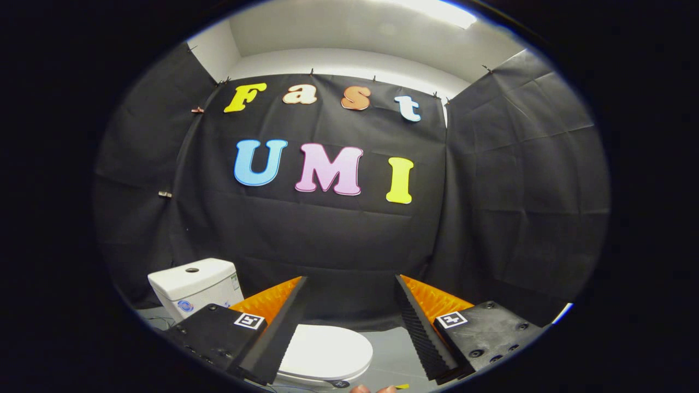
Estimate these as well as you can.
**Distance of point (361, 112) from the lens?**
Approx. 103.8 cm

**How far is point (231, 205) to point (466, 182)?**
Approx. 139.6 cm

**I wonder if point (461, 239) is further away from the camera than point (441, 138). (Y/N)**
N

**What is the true 3D distance from point (441, 138) to point (461, 239)?**
Approx. 81.5 cm

